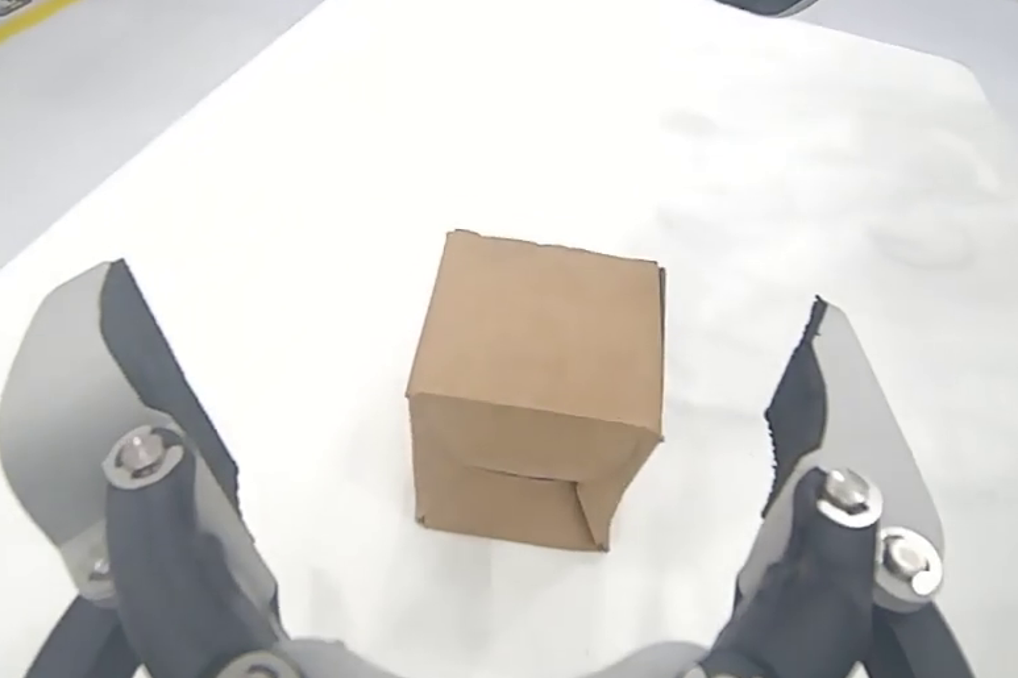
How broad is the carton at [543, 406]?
7.6 cm.
